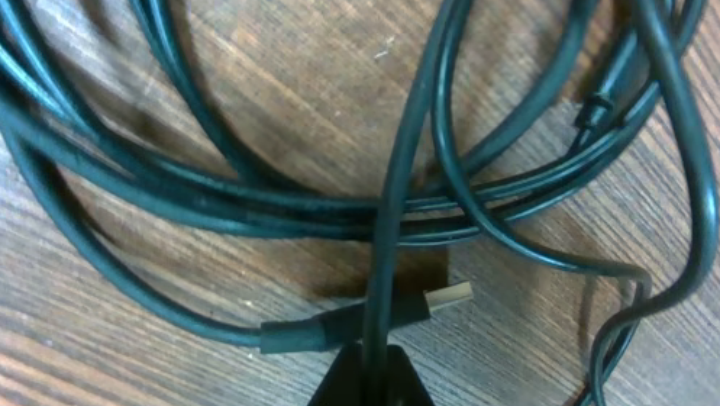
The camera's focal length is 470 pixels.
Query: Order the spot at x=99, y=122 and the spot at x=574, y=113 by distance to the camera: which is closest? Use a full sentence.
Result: Between the spot at x=99, y=122 and the spot at x=574, y=113, the lens is nearest to the spot at x=99, y=122.
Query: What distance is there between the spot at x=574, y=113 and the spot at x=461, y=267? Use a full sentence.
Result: The segment joining the spot at x=574, y=113 and the spot at x=461, y=267 has a length of 1.8 inches.
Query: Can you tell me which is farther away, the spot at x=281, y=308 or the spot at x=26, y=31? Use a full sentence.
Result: Comparing how far the spot at x=281, y=308 and the spot at x=26, y=31 are from the camera, the farther is the spot at x=281, y=308.
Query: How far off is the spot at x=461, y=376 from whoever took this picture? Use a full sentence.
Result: The range from the camera to the spot at x=461, y=376 is 5.2 inches.
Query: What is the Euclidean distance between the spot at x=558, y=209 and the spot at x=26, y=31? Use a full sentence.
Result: The spot at x=26, y=31 lies at a distance from the spot at x=558, y=209 of about 4.6 inches.
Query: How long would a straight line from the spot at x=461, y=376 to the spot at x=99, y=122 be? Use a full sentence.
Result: From the spot at x=461, y=376 to the spot at x=99, y=122 it is 4.3 inches.
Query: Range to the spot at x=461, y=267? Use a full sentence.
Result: The spot at x=461, y=267 lies at roughly 4.7 inches from the camera.
